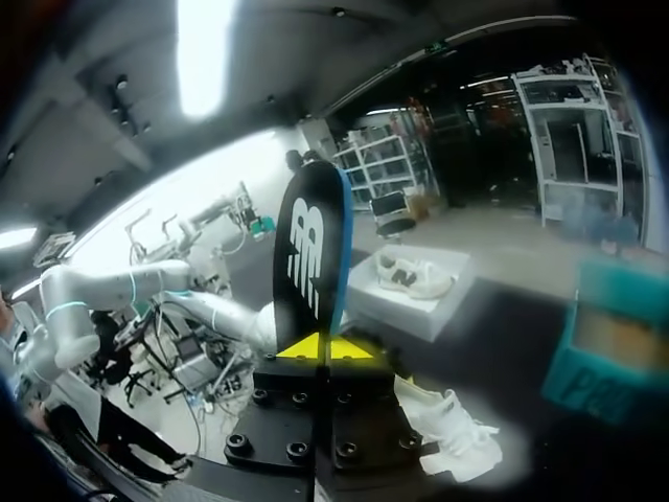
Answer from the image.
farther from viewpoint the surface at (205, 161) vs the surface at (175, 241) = surface at (205, 161)
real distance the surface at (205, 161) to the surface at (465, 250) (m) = 4.82
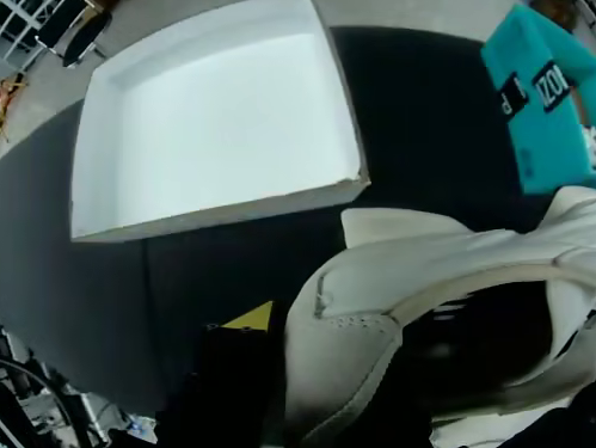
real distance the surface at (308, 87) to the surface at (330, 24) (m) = 0.15
